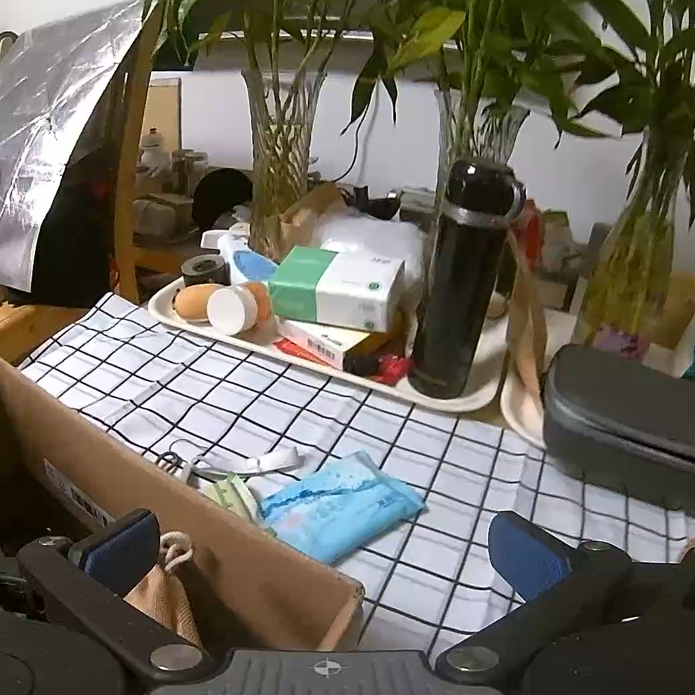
Direction check: does moving the grey case near (645, 434) to the tall black cylinder mean going left or right in the image?

left

relative to the blue wipes pack, is the grey case near (645, 434) left or right in the picture?

right

In the wrist camera's frame, what's the left/right, up/down and forward/back translation from the green-and-white tissue box near (350, 290) to the grey case near (645, 434)? (Unit: millimeters)

245 mm to the right / 139 mm down / 142 mm back

